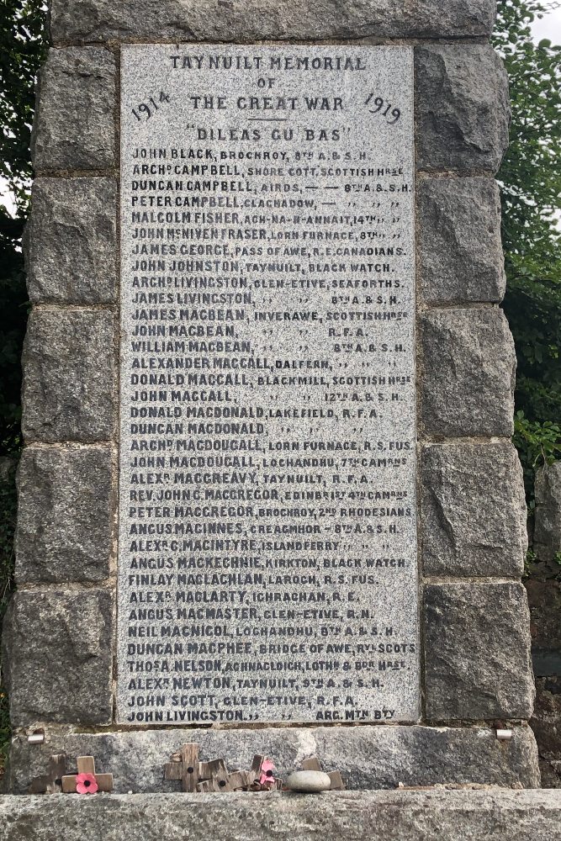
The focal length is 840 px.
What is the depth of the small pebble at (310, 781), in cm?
286.9
